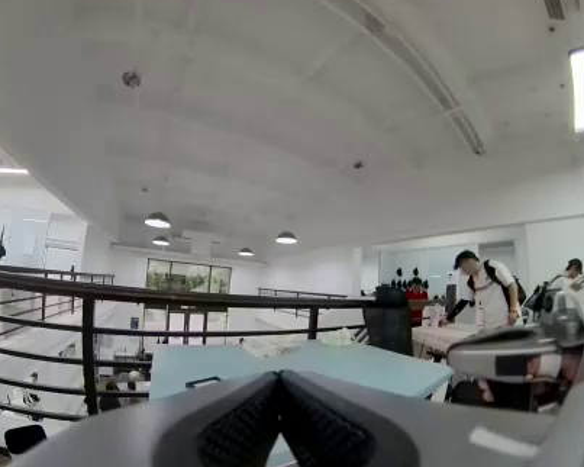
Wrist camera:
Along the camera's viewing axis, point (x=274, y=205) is 5993 mm out.
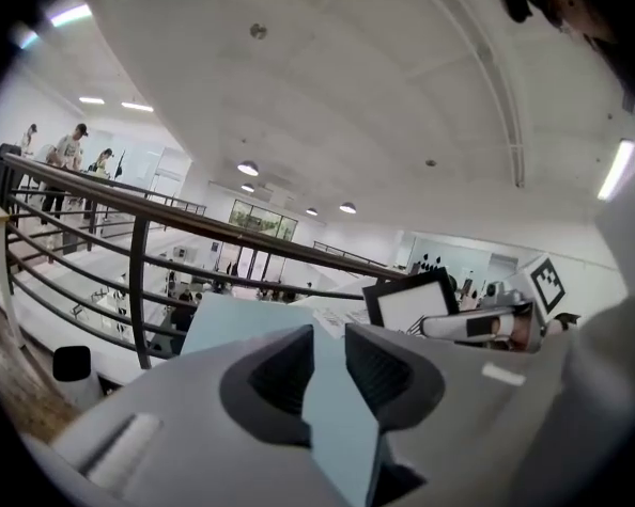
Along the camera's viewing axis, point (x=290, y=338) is 90 mm out.
